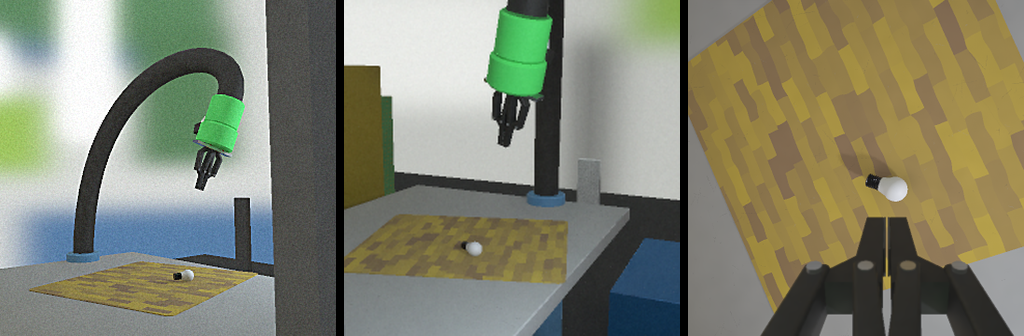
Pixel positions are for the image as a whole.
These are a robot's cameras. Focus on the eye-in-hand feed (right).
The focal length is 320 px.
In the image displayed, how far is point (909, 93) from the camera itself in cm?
30.9

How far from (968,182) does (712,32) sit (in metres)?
0.333

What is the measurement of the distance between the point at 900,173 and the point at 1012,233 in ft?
0.390

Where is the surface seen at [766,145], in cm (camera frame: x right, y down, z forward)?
(-10.0, -2.6, 37.8)

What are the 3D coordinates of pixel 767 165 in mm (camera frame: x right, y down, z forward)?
(-100, -3, 380)

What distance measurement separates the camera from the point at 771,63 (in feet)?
1.192

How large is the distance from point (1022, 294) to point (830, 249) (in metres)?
0.200

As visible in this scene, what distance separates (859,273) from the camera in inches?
3.60

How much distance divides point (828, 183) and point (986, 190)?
0.537 ft

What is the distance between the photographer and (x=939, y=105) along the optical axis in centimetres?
29.9

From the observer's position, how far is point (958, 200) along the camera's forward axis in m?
0.302

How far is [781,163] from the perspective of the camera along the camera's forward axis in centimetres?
37.3

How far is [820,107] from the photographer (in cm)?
34.7

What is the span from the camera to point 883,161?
327 mm
